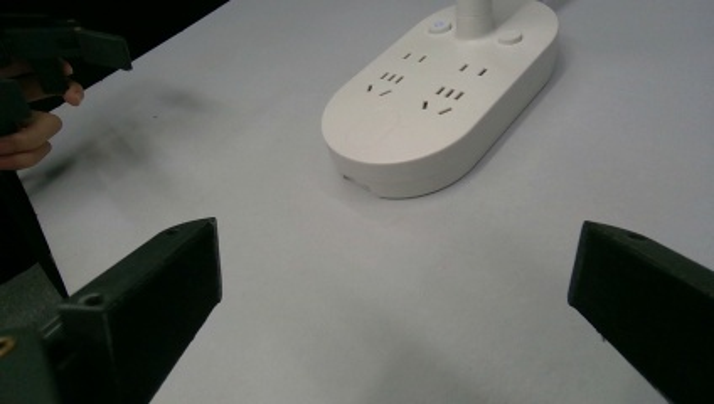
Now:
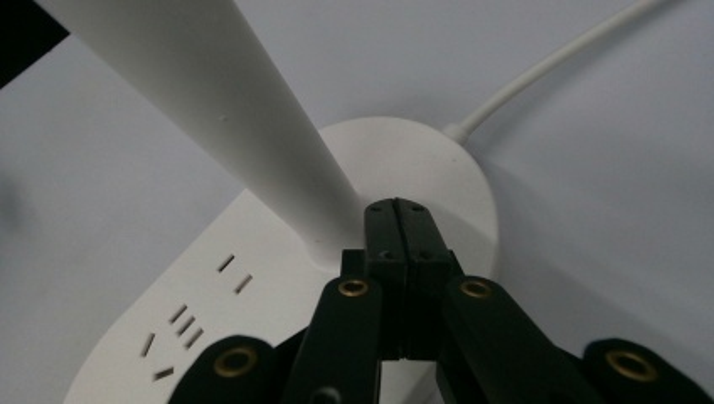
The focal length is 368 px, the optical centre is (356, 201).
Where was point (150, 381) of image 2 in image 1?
[378, 96]
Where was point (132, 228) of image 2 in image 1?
[301, 90]
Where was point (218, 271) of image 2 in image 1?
[404, 59]
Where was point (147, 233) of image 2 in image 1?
[315, 89]
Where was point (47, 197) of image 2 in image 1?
[220, 90]
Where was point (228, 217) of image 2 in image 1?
[401, 42]
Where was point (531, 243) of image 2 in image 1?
[569, 51]
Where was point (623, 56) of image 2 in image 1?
out of view
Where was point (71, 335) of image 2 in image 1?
[273, 138]
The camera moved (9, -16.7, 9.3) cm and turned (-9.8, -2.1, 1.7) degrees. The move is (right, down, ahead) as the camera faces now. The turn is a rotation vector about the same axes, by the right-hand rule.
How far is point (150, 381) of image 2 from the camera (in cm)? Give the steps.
In image 1: (378, 96)
Lens distortion: small
Corrected for the turn = (378, 96) rotated by (9.8, 2.1, -1.7) degrees = (389, 22)
Shift in y = 22 - 381 = -359 px
Pixels from centre = 22 - 201 = -179 px
Depth = (focal length * move down - pixels from centre * move ahead) / shift = (368 * (-16.7) - (-179) * 9.3) / (-359) = (-6145.6 - (-1664.7)) / (-359) = -4480.9 / (-359) = 12.5 cm
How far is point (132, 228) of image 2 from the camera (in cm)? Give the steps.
In image 1: (301, 90)
Lens distortion: small
Corrected for the turn = (301, 90) rotated by (9.8, 2.1, -1.7) degrees = (307, 19)
Shift in y = 19 - 228 = -209 px
Pixels from centre = 19 - 201 = -182 px
Depth = (focal length * move down - pixels from centre * move ahead) / shift = (368 * (-16.7) - (-182) * 9.3) / (-209) = (-6145.6 - (-1692.6)) / (-209) = -4453 / (-209) = 21.3 cm
